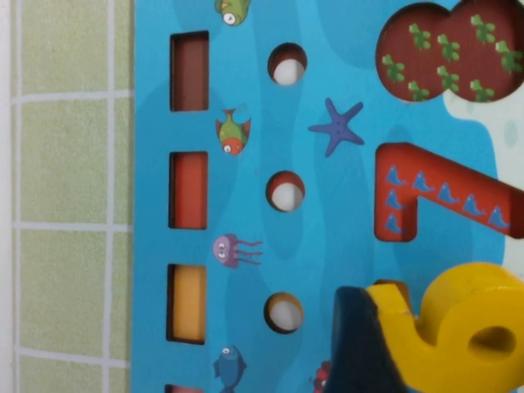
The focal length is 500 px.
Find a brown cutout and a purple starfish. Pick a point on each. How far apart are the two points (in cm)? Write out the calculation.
Brown cutout: at (190, 47), depth ≈ 15.9 cm
Purple starfish: at (337, 130), depth ≈ 14.1 cm
Difference in the image plane ≈ 5.3 cm
Depth difference = 15.9 - 14.1 = 1.8 cm
Distance = sqrt(difference in the image plane^2 + depth difference^2) = sqrt(5.3^2 + 1.8^2) = 5.6 cm
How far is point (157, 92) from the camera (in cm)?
16.1
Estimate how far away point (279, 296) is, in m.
0.148
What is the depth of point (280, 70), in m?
0.151
